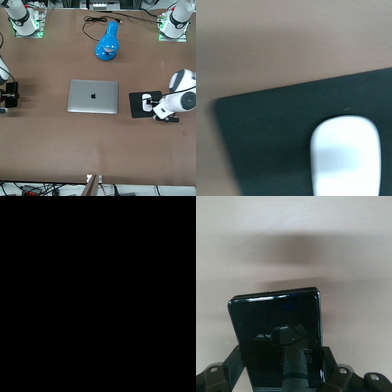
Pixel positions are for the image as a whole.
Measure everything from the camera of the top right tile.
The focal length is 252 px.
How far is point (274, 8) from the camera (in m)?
0.189
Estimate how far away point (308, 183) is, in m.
0.247
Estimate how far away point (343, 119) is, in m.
0.213
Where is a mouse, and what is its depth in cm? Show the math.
Pixel: (346, 169)
Opposite edges: (311, 170), (380, 167)
Size in the image = sqrt((380 - 311)^2 + (170 - 167)^2) = 69 px
True size: about 6.3 cm
Depth = focal length * true size / size in the image = 252 * 6.3 / 69 = 23.0 cm
